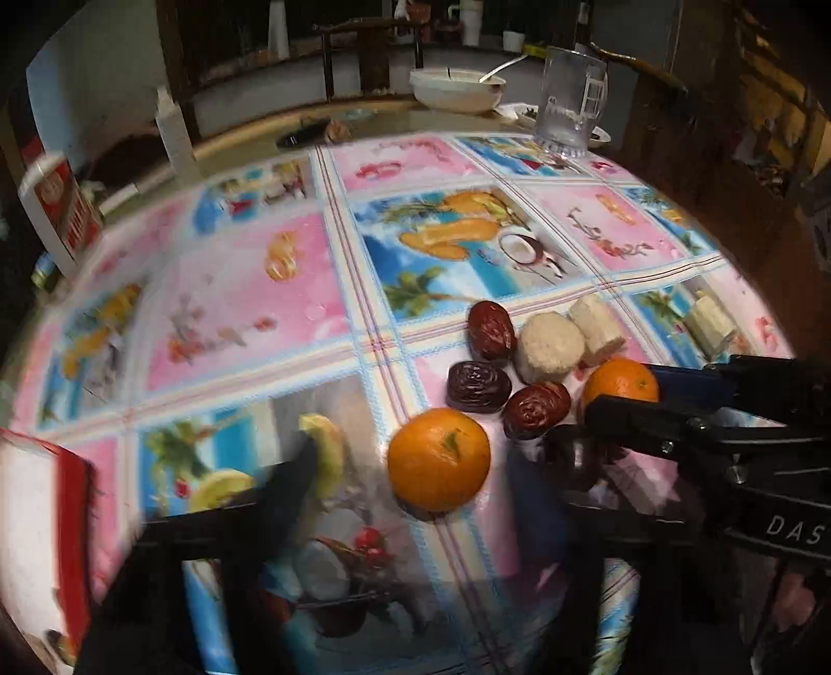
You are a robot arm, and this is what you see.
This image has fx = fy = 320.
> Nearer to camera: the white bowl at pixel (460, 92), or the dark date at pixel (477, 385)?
the dark date
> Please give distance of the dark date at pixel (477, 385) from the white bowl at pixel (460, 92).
about 20.6in
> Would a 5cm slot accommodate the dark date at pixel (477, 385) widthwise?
yep
